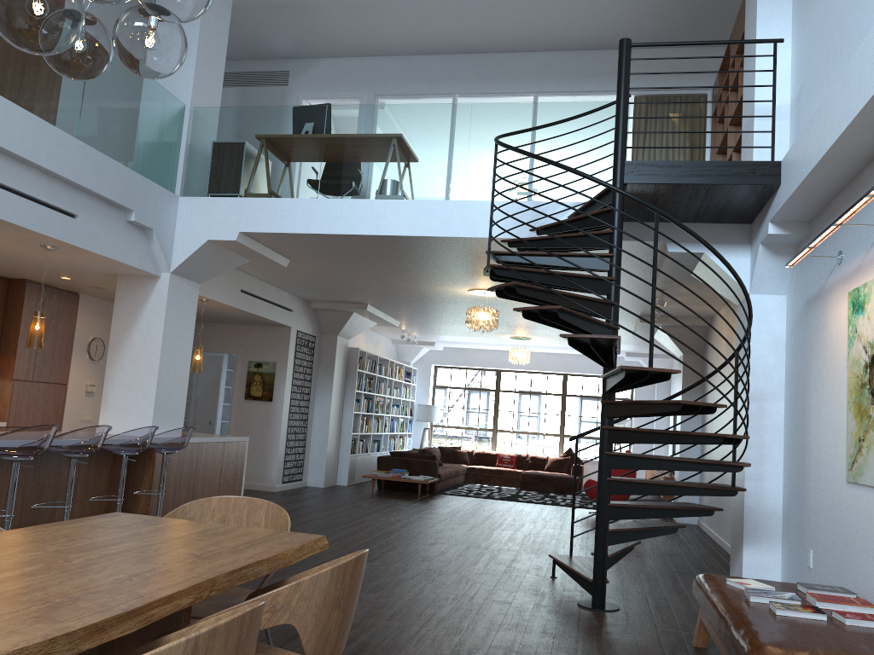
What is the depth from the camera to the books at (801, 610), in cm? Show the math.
Opposite edges: (769, 607), (826, 614)
True size across the line of sight ≈ 27.9 cm
Size in the image = √((826 − 769)² + (614 − 607)²) = 57 px
Focal length ≈ 760 px
Depth = focal length × true size ÷ size in the image = 760 × 27.9 ÷ 57 = 372.0 cm
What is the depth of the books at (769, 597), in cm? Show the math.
Opposite edges: (744, 595), (801, 599)
True size across the line of sight ≈ 29.1 cm
Size in the image = √((801 − 744)² + (599 − 595)²) = 57 px
Depth = focal length × true size ÷ size in the image = 760 × 29.1 ÷ 57 = 388.0 cm
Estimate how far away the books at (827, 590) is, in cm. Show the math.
Opposite edges: (796, 587), (857, 595)
True size across the line of sight ≈ 34.0 cm
Size in the image = √((857 − 796)² + (595 − 587)²) = 62 px
Depth = focal length × true size ÷ size in the image = 760 × 34.0 ÷ 62 = 416.8 cm
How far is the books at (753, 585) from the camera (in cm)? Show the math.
Opposite edges: (727, 584), (771, 585)
True size across the line of sight ≈ 24.8 cm
Size in the image = √((771 − 727)² + (585 − 584)²) = 44 px
Depth = focal length × true size ÷ size in the image = 760 × 24.8 ÷ 44 = 428.4 cm
